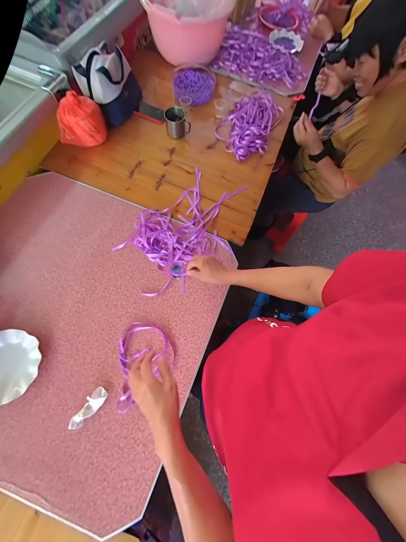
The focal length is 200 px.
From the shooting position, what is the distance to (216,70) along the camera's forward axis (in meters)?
1.01

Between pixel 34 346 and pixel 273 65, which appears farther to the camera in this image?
pixel 273 65

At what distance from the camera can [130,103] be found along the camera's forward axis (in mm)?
827

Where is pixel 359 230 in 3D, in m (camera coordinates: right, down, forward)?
(1.203, -0.311, 1.523)

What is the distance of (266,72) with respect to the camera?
0.98m

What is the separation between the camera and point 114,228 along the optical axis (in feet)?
2.29

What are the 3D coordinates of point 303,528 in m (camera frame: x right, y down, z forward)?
(0.074, 0.189, 0.146)

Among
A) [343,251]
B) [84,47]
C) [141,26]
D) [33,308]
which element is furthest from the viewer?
[343,251]

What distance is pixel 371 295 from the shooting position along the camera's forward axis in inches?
8.75

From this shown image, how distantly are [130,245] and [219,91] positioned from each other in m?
0.99

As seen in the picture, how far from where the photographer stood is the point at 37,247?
2.146 feet

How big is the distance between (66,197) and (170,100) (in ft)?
2.26

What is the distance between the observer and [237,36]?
1075mm

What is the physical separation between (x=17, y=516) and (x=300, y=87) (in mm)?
1859

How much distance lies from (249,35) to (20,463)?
6.384ft

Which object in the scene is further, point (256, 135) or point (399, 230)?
point (399, 230)

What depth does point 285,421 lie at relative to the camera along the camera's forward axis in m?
0.20

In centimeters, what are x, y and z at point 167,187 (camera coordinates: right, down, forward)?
(-13.6, -32.2, 76.3)

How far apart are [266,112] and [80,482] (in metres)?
1.41

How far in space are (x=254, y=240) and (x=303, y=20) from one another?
135.0 centimetres

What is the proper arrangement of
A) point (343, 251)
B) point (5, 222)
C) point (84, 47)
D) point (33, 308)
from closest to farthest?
point (33, 308) < point (5, 222) < point (84, 47) < point (343, 251)

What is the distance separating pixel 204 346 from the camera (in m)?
0.60

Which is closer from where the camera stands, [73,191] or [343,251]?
[73,191]
